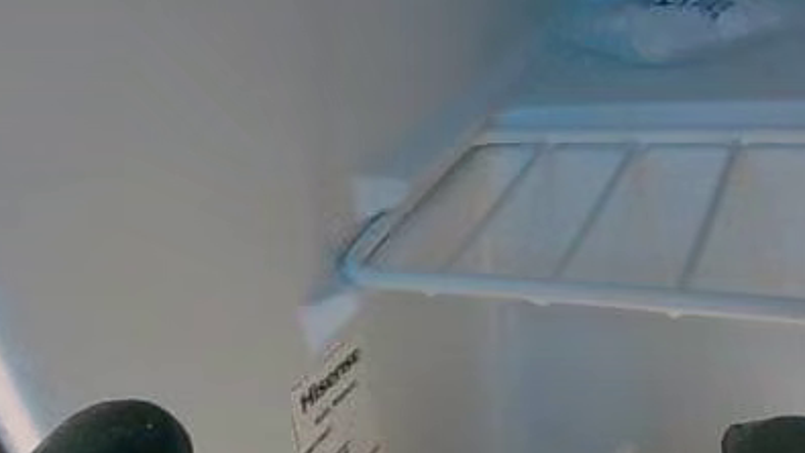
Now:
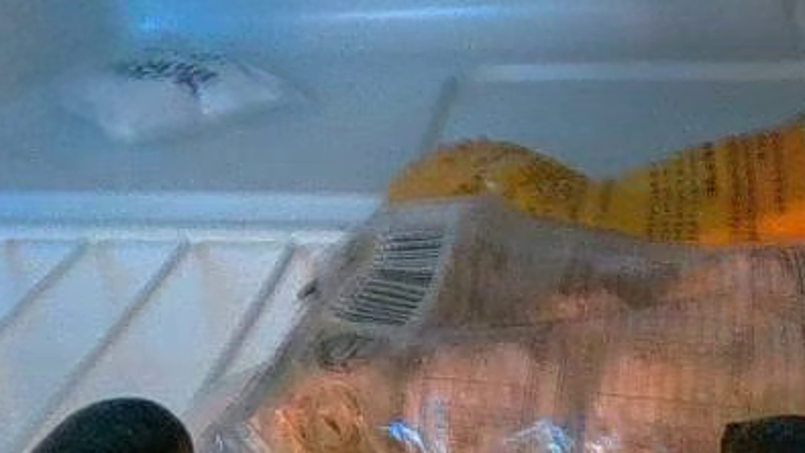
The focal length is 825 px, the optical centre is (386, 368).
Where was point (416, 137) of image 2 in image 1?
out of view
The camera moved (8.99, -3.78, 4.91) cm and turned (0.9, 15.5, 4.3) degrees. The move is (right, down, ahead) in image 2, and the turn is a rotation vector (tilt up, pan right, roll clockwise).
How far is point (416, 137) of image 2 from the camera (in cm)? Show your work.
Match in image 1: out of view, so can't triangulate
Estimated depth ≈ 27.1 cm
